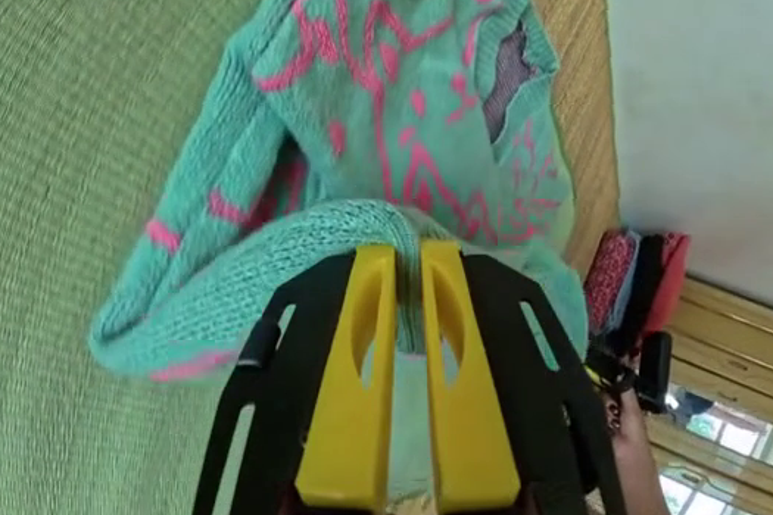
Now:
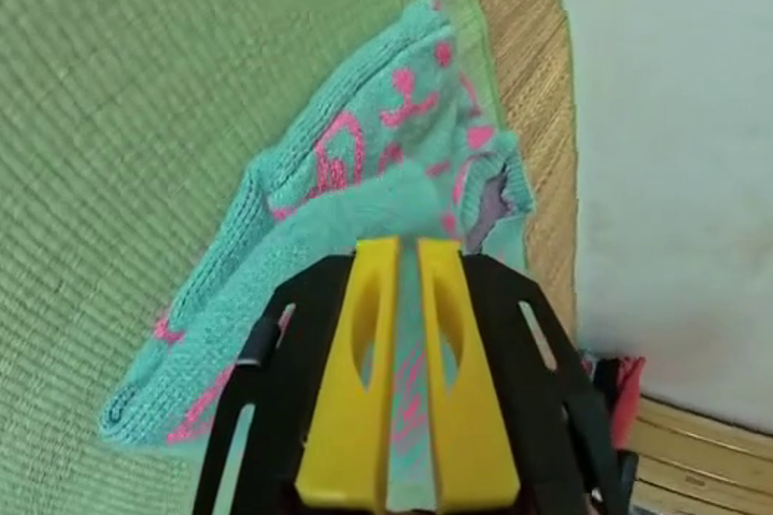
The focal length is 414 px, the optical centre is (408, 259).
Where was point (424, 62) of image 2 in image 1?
out of view
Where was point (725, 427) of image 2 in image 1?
[770, 312]
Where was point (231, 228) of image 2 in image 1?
[213, 108]
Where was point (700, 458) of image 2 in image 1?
[745, 342]
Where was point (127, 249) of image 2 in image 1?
[109, 142]
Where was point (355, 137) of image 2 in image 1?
out of view
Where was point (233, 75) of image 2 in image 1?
out of view
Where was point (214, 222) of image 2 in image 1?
[196, 102]
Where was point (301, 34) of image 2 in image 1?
out of view
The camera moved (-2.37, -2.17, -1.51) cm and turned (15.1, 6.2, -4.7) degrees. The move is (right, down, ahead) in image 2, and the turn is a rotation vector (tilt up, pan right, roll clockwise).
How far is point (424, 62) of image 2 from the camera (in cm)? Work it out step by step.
Match in image 1: out of view, so can't triangulate
Depth by eye ≈ 27.5 cm
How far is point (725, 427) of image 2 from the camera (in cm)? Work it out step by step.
Match in image 1: (770, 312)
Lens distortion: too large to triangulate
Depth by eye ≈ 138.6 cm
